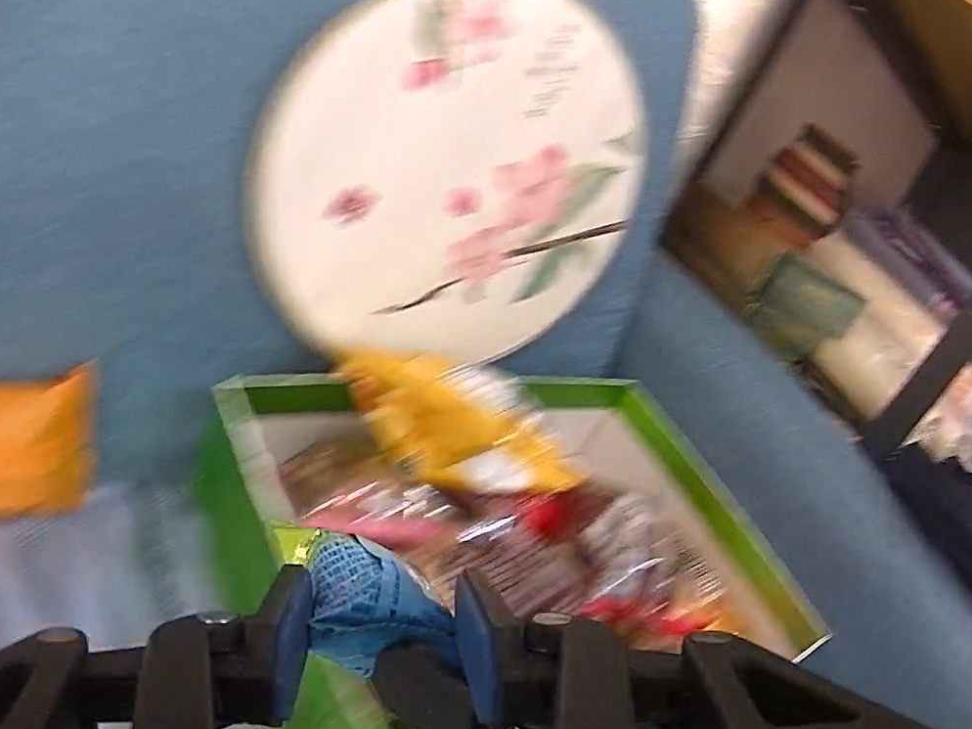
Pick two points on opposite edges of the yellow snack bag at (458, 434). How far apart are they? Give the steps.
Real span ≈ 5.4 cm
Endpoints: (454, 489), (465, 366)
Apparent span = √((465 − 454)² + (489 − 366)²) = 123 px
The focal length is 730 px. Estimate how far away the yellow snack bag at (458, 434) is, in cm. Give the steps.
Distance from the camera = focal length × real span / apparent span = 730 × 5.4 / 123 = 32.0 cm
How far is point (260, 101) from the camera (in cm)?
26.5
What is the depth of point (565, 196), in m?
0.336
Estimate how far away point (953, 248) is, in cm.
72.4
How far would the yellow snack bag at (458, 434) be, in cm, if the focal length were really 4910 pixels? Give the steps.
Distance from the camera = focal length × real span / apparent span = 4910 × 5.4 / 123 = 215.6 cm
